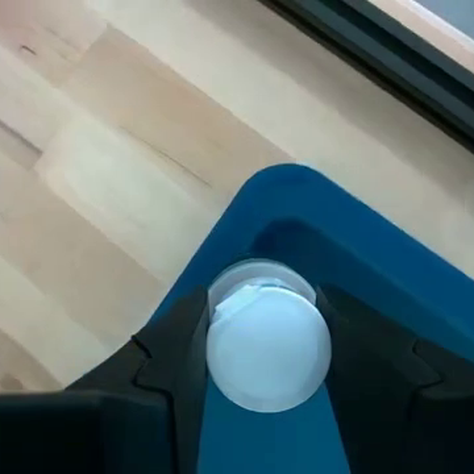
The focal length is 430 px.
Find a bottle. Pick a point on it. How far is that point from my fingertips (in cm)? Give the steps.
Where the fingertips would meet: at (272, 306), depth ≈ 10.9 cm
Bottle: at (269, 345), depth ≈ 9.3 cm
Ahead = object depth - fingertip depth = 9.3 - 10.9 = -1.6 cm
Right of the fingertips ≈ -0.2 cm
Down from the fingertips ≈ 0.6 cm
Straight-line distance = √(ahead² + right² + down²) = √((-1.6)² + (-0.2)² + 0.6²) = 1.7 cm
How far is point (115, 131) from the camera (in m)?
0.22
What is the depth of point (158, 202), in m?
0.21
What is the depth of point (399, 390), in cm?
6.6
